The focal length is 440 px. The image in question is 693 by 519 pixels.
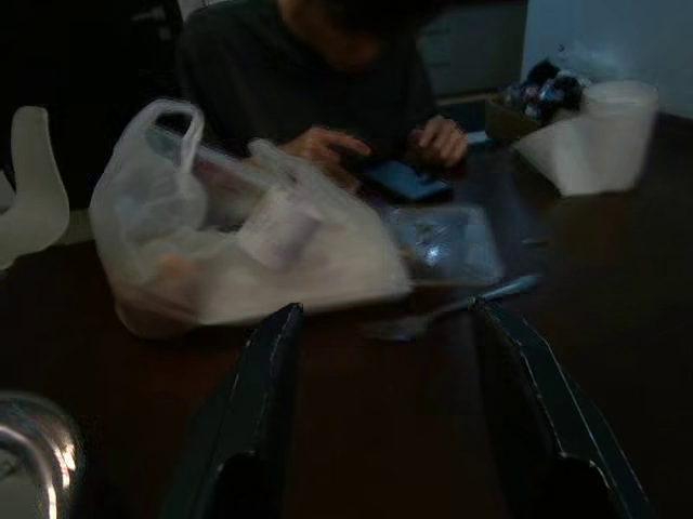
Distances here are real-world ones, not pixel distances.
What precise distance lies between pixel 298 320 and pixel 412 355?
25.1 cm

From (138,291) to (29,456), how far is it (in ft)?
0.48

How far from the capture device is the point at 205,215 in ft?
1.42

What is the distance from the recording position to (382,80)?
767mm

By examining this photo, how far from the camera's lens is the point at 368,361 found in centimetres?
33.7

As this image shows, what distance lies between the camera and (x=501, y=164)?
2.128 feet

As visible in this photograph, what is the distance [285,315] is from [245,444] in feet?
0.13

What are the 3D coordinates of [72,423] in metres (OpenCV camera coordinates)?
(-0.143, 0.084, 0.228)

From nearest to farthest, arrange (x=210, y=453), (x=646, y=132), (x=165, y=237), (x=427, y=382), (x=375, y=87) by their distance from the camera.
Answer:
(x=210, y=453), (x=427, y=382), (x=165, y=237), (x=646, y=132), (x=375, y=87)

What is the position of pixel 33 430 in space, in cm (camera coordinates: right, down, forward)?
(-16.5, 8.9, 23.1)

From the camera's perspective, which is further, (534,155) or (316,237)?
(534,155)

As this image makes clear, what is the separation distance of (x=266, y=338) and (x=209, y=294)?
0.930ft

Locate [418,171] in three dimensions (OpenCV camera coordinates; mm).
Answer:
(97, -127, 633)

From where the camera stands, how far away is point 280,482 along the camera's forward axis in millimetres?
79

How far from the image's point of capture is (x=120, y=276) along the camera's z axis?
35.8 cm

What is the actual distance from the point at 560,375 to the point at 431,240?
40.8cm

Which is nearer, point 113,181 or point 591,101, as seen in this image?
point 113,181

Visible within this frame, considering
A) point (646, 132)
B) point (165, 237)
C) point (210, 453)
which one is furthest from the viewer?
point (646, 132)

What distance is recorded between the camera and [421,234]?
49.3cm

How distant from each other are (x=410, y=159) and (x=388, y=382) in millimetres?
421

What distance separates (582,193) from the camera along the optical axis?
0.55m

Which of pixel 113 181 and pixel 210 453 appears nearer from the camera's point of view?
pixel 210 453

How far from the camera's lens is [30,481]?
0.21 m
